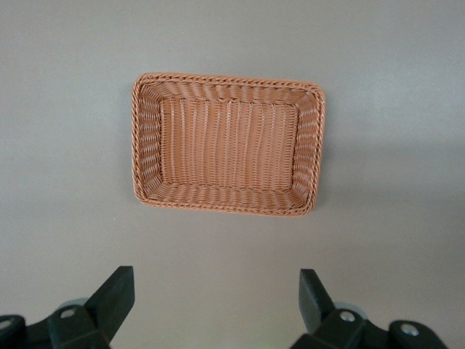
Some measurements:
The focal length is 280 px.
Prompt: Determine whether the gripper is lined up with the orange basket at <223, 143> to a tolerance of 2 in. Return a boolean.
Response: false

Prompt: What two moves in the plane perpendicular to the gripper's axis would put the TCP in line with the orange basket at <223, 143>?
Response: left: 0.5 in, then up: 3.7 in

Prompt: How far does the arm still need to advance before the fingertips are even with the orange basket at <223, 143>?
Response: 16.3 in

